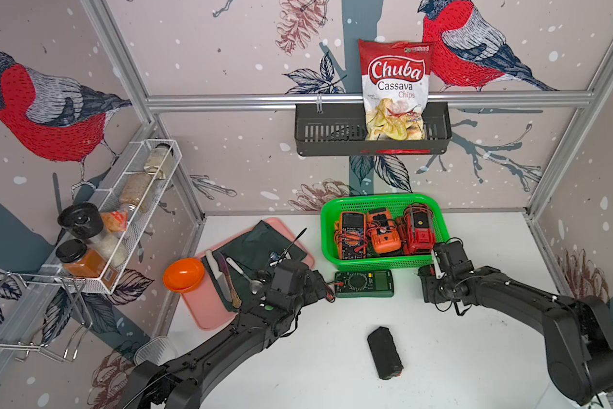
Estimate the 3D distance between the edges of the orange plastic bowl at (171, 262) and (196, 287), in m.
0.119
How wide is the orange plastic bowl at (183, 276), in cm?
10.9
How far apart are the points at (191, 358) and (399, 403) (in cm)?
53.1
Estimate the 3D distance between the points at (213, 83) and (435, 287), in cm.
78.5
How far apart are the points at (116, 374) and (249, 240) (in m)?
0.500
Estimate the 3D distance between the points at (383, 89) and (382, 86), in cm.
0.9
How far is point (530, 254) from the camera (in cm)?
113.0
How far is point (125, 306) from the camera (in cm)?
89.3
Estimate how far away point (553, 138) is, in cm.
109.4
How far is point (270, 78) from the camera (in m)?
0.927
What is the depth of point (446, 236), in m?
1.046
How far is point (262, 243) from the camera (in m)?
1.140
